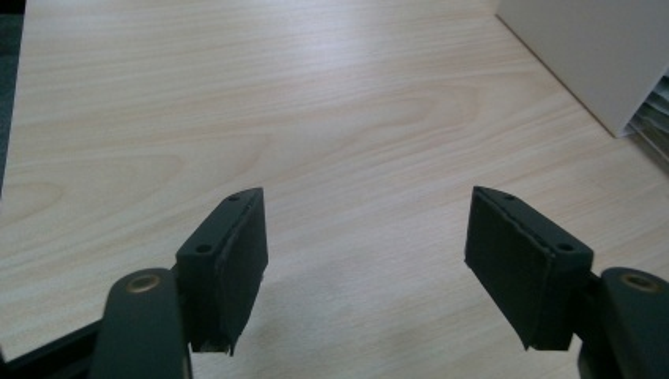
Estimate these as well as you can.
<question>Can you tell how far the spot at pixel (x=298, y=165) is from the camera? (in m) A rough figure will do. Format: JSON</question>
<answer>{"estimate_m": 0.16}</answer>
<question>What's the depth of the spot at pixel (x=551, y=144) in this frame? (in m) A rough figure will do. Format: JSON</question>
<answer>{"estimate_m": 0.19}</answer>
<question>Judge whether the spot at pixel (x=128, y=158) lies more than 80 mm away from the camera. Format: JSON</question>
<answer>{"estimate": true}</answer>
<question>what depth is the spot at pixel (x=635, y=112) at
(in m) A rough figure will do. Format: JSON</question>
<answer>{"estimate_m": 0.18}</answer>
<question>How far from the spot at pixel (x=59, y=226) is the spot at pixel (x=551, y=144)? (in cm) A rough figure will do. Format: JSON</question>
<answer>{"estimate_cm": 24}</answer>
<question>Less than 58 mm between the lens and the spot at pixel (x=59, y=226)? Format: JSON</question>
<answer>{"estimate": false}</answer>
